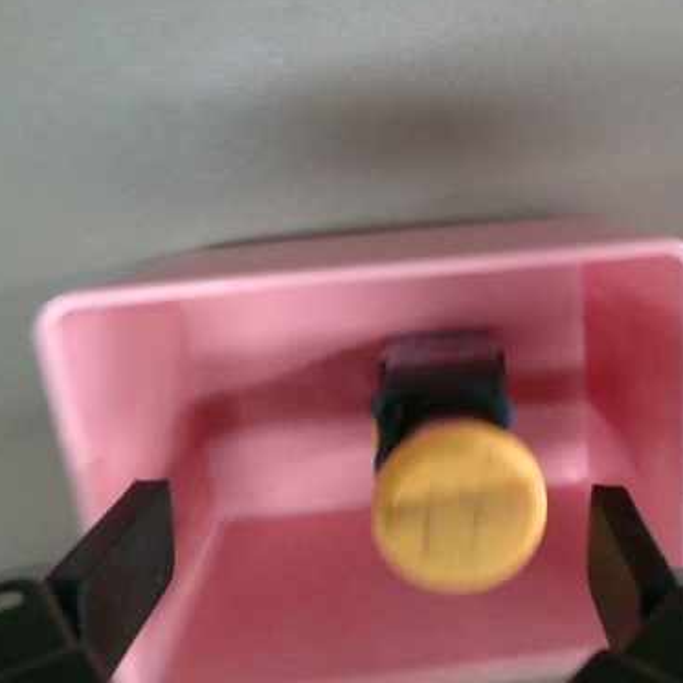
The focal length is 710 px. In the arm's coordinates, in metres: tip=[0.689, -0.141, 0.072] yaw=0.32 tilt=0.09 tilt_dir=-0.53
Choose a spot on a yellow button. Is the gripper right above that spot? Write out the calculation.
Yellow button: pixel (459, 498)
Going straight down, the gripper lands at: (387, 503)
Error right in the image: about 0.016 m
Error up in the image: about 0.006 m
Image right, in the arm's axes = (cos(yaw), sin(yaw)) = (cos(0.32), sin(0.32)) = (0.949, 0.315)
Image up, in the arm's axes = (-sin(yaw), cos(yaw)) = (-0.315, 0.949)
Move = error right * image right + error up * image up = 0.016 * (0.949, 0.315) + 0.006 * (-0.315, 0.949) = (0.013, 0.011) m
Target = tip + move = (0.689, -0.141) + (0.013, 0.011) = (0.702, -0.130) m
Length of the move = sqrt(0.013^2 + 0.011^2) = 0.017 m
Lined up (within 0.02 m)? 0.017 < 0.02, so yes
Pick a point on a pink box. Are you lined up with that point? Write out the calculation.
Pink box: pixel (215, 375)
Going straight down, the gripper lands at: (387, 503)
Error right in the image: about -0.055 m
Error up in the image: about 0.007 m
Image right, in the arm's axes = (cos(yaw), sin(yaw)) = (cos(0.32), sin(0.32)) = (0.949, 0.315)
Image up, in the arm's axes = (-sin(yaw), cos(yaw)) = (-0.315, 0.949)
Move = error right * image right + error up * image up = -0.055 * (0.949, 0.315) + 0.007 * (-0.315, 0.949) = (-0.054, -0.011) m
Target = tip + move = (0.689, -0.141) + (-0.054, -0.011) = (0.635, -0.152) m
Length of the move = sqrt((-0.054)^2 + (-0.011)^2) = 0.055 m
Lined up (within 0.02 m)? 0.055 >= 0.02, so no
